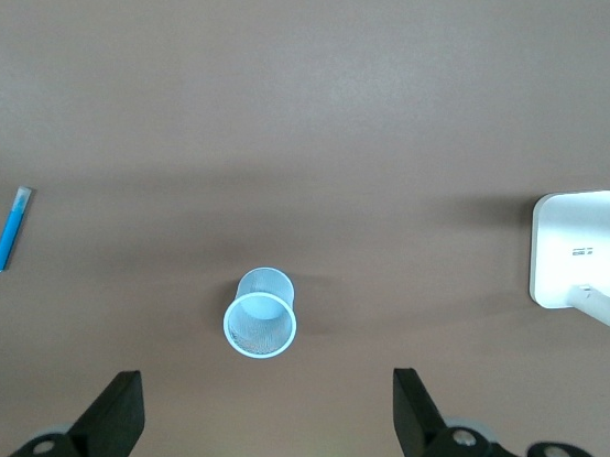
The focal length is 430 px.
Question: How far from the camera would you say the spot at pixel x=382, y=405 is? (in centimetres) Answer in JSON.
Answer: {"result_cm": 67.0}

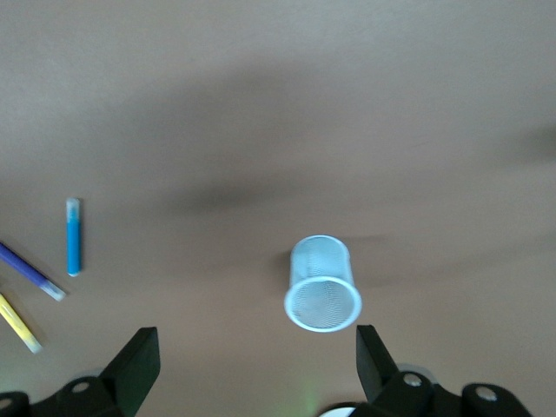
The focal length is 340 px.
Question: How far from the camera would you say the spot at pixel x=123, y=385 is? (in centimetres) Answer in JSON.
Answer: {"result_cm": 11.6}

